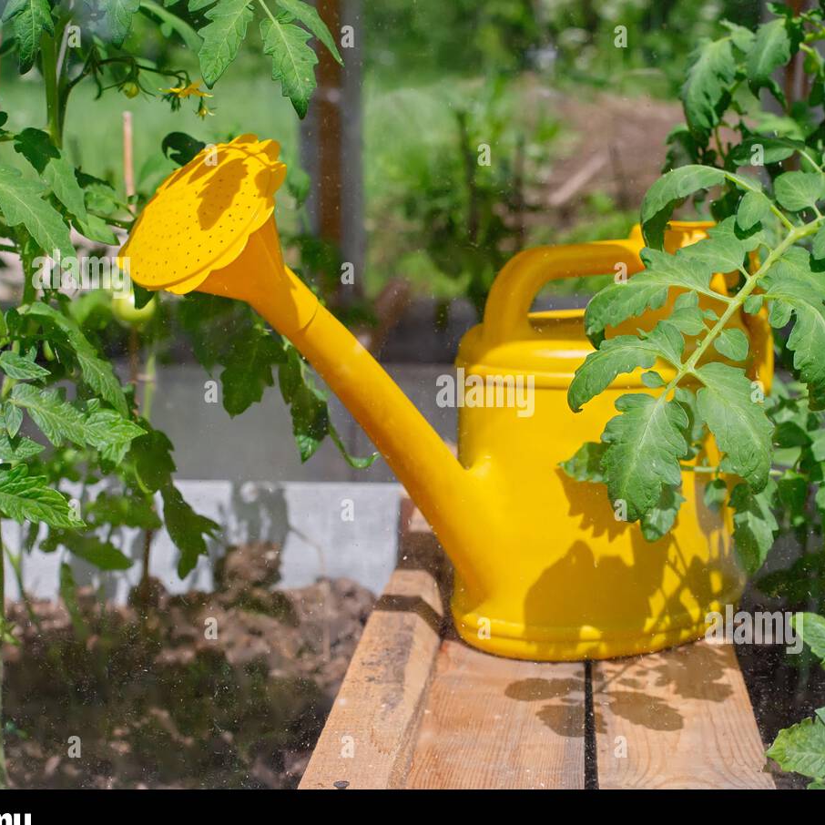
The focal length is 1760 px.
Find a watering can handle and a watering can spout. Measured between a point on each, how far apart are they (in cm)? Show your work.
Watering can handle: pixel (593, 263), depth: about 125.0 cm
Watering can spout: pixel (255, 271), depth: about 115.8 cm
Difference in the image plane: about 22.9 cm
Depth difference = 125.0 - 115.8 = 9.2 cm
Straight-line distance = sqrt(difference in the image plane^2 + depth difference^2) = sqrt(22.9^2 + 9.2^2) = 24.7 cm
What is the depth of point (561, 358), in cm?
125.1
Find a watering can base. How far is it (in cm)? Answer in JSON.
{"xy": [578, 636], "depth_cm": 127.3}
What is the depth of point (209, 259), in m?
1.12
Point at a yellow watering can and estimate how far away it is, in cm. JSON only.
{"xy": [504, 453], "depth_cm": 127.3}
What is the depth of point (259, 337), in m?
1.33
